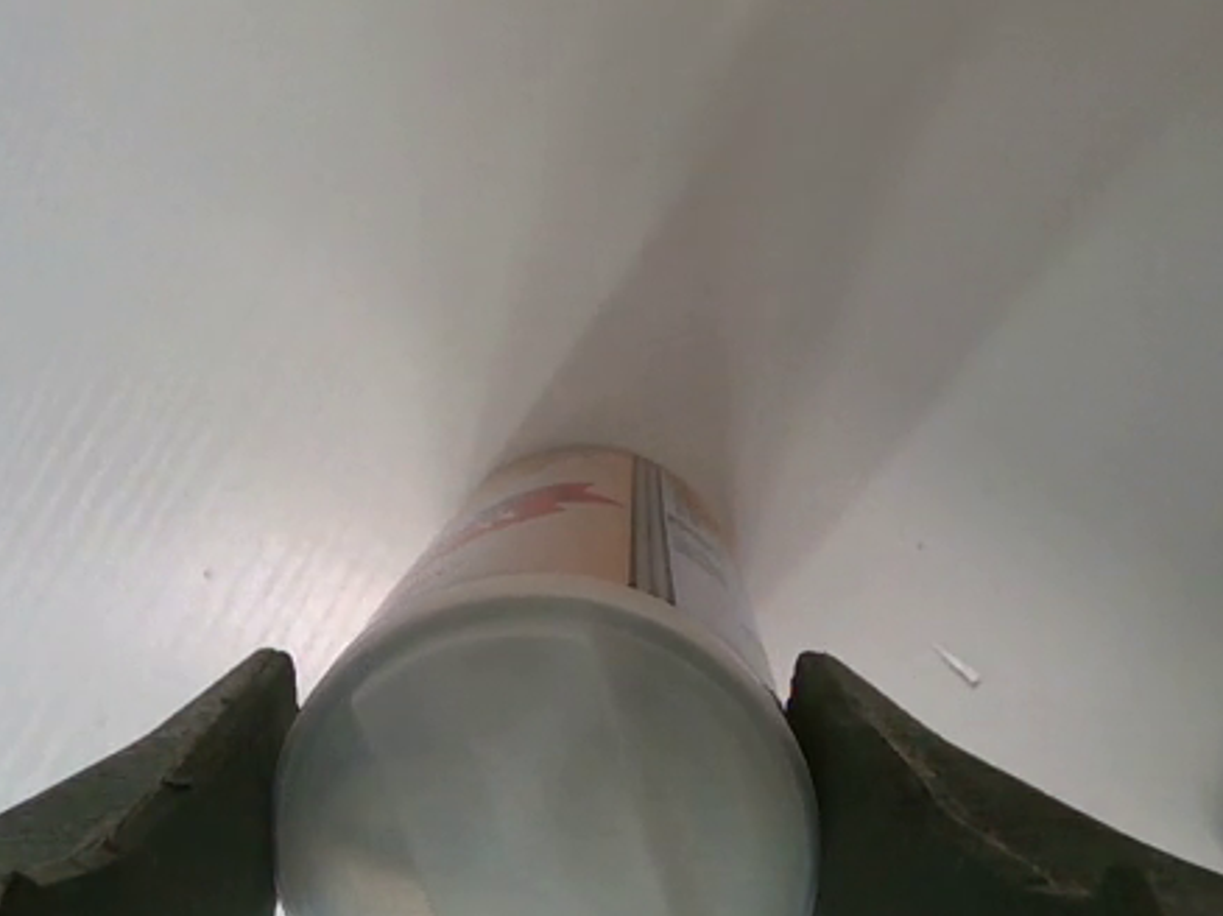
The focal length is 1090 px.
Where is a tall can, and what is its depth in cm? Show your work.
Position in the image: (548, 830)
Edges: (281, 872), (778, 703)
Size in pixels = √((778 − 281)² + (872 − 703)²) = 525 px
Actual size ≈ 6.1 cm
Distance = focal length × actual size / size in pixels = 1090 × 6.1 / 525 = 12.7 cm
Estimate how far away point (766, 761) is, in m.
0.12
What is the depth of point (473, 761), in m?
0.12
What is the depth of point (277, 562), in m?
0.25
